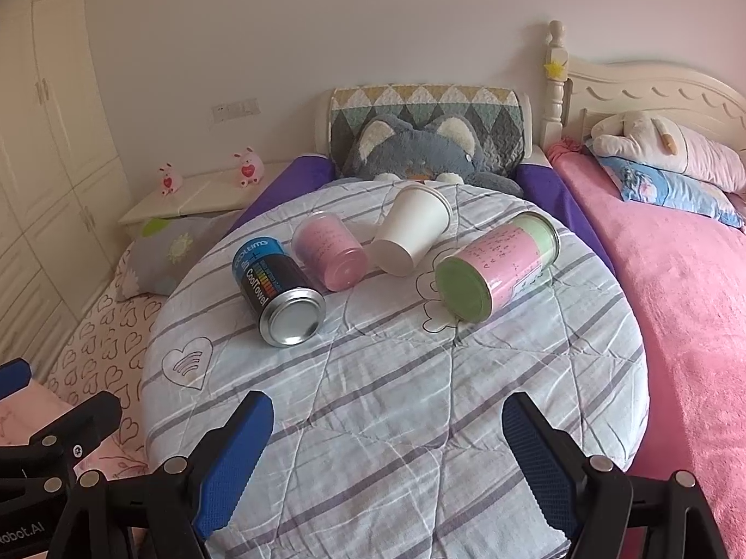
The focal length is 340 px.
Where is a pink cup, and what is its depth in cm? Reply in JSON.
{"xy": [325, 246], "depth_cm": 33.1}
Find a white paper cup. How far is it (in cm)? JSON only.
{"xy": [421, 214], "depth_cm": 35.8}
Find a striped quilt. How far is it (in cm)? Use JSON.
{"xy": [388, 489], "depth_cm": 20.6}
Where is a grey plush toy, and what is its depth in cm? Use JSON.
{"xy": [446, 152], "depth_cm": 91.9}
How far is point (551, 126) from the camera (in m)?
1.015
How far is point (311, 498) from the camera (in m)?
0.204
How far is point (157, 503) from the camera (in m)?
0.055
